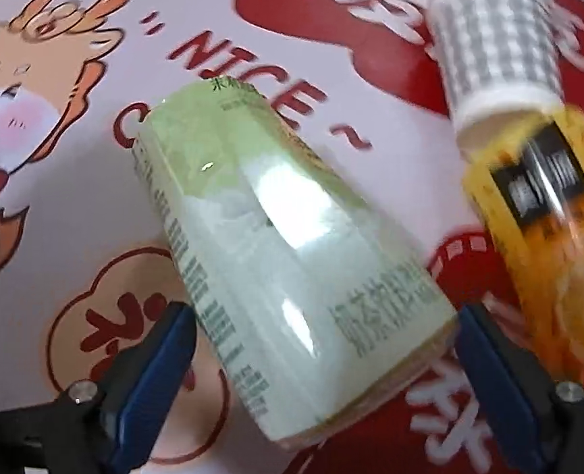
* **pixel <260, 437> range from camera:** 14 cm.
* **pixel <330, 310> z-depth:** 10 cm.
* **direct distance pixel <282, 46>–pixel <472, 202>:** 14 cm.
